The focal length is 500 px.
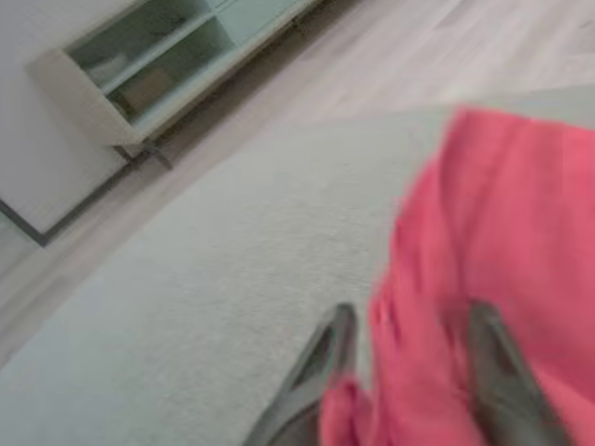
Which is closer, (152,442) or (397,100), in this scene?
(152,442)

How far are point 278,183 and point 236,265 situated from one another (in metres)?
0.09

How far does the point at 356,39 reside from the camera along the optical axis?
6.523 feet

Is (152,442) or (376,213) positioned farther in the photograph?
(376,213)

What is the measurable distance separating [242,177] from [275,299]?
210 millimetres

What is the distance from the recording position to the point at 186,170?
1.89m

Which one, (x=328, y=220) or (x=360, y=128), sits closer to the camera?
(x=328, y=220)

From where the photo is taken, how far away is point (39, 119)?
6.745ft

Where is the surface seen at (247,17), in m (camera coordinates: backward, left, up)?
(-2.071, 0.180, 0.785)

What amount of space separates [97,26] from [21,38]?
35.4 cm

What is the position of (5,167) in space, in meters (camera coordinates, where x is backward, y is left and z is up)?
(-2.024, 1.024, 0.188)

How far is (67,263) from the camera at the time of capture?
1846mm

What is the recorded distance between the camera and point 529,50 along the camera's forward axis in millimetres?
1161

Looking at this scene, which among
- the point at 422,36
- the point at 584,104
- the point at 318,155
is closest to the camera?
the point at 584,104

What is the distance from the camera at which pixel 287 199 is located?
1.151 ft

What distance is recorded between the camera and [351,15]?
2.33 m

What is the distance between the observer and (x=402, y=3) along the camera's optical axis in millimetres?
2065

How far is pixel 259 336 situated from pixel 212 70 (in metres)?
1.91

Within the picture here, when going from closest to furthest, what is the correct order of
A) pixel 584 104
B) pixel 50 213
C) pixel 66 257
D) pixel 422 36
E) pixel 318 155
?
pixel 584 104 → pixel 318 155 → pixel 422 36 → pixel 66 257 → pixel 50 213

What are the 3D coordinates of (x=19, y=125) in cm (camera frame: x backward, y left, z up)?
(-202.8, 97.3, 33.9)

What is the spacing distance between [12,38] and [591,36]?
6.178ft

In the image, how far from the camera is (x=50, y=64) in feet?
6.08

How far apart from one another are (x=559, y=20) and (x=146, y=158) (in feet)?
5.53
